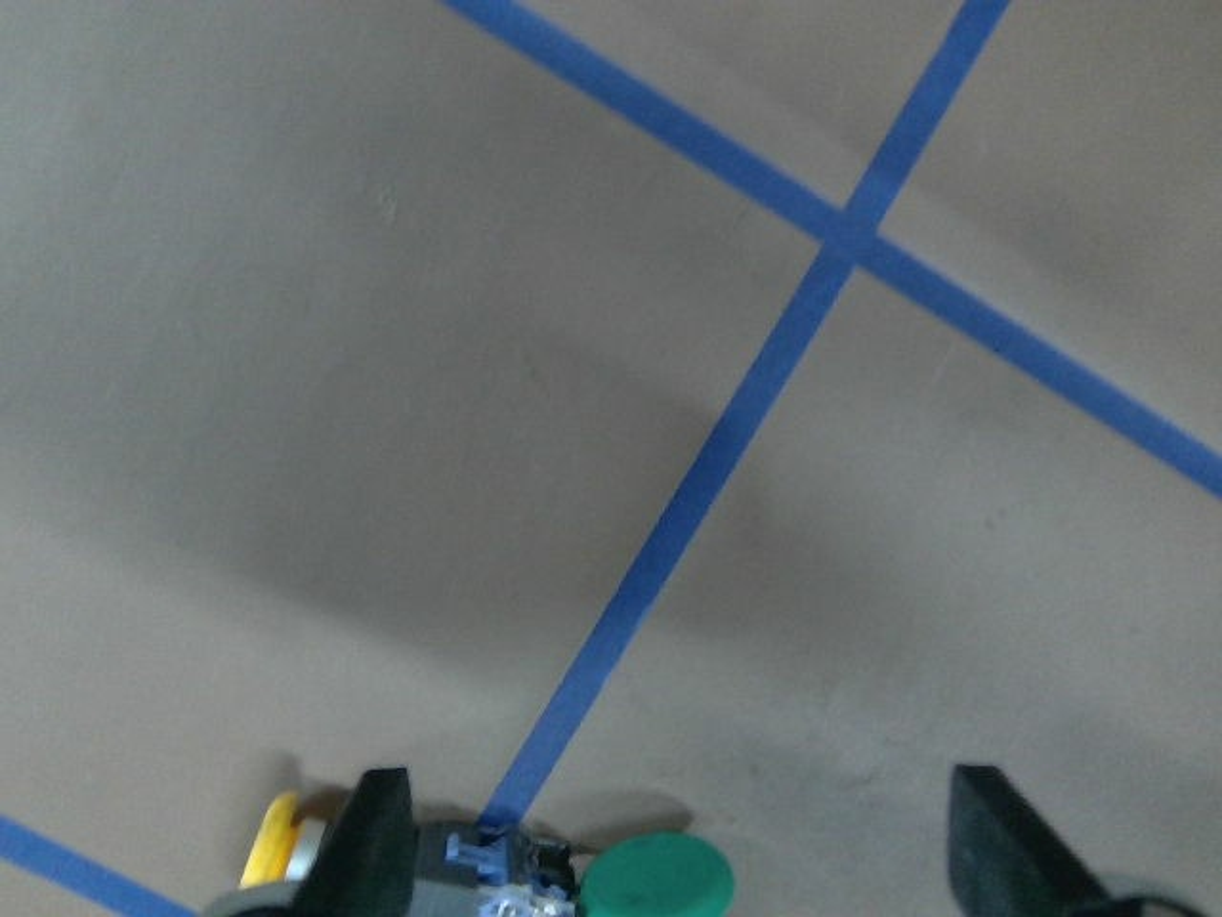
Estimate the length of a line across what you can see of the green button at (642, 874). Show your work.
Real size ≈ 3.5 cm
Edge pixels: (585, 874), (732, 874)
Apparent size = 732 - 585 = 147 px
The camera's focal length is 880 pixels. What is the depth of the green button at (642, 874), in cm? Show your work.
Depth = focal length × real size / apparent size = 880 × 3.5 / 147 = 21.0 cm
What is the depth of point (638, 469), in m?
0.223
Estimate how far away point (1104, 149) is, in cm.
22.5
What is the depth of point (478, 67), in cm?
21.1
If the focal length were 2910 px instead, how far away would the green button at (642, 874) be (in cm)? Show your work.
Depth = focal length × real size / apparent size = 2910 × 3.5 / 147 = 69.3 cm
